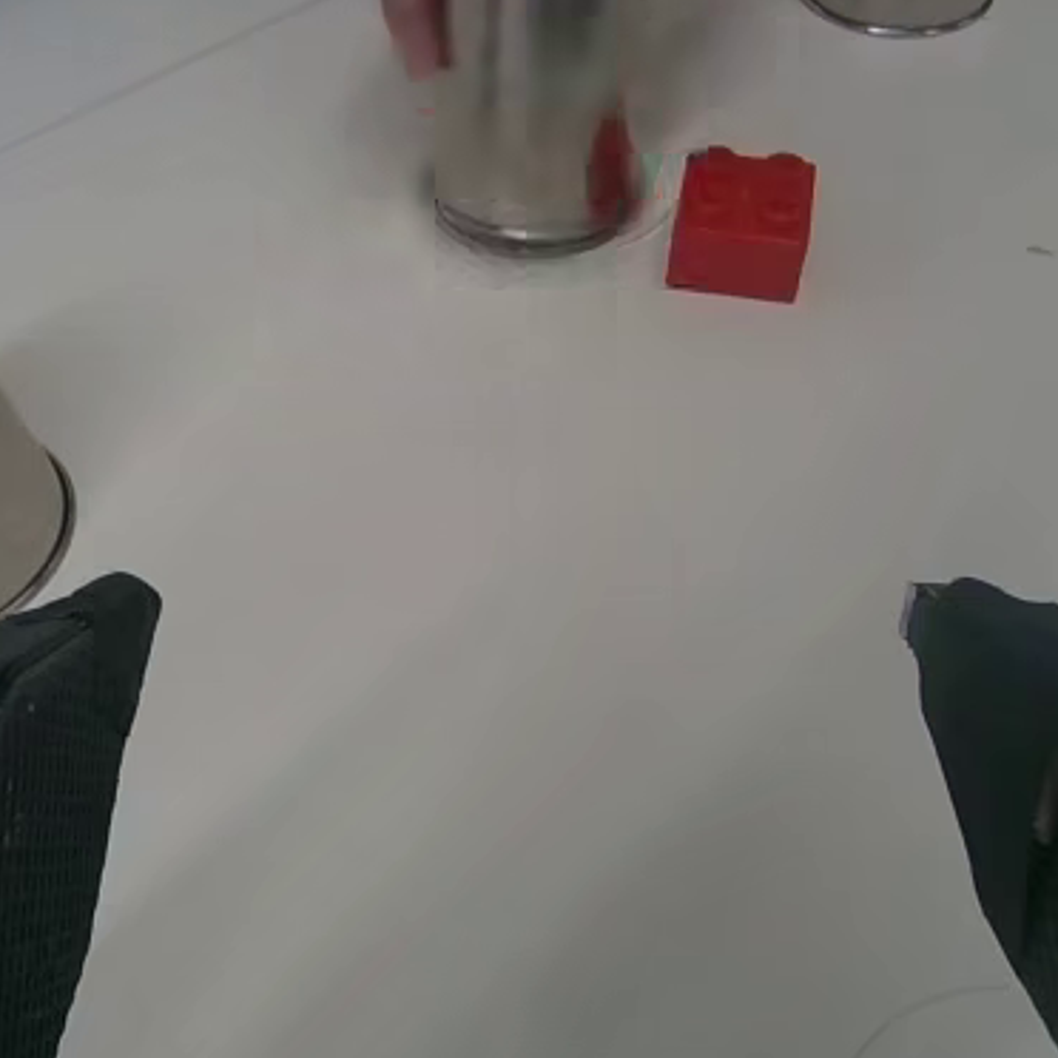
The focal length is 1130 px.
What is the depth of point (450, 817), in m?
0.200
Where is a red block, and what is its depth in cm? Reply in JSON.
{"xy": [749, 206], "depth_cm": 26.7}
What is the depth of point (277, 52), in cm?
35.1
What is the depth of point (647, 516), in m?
0.236
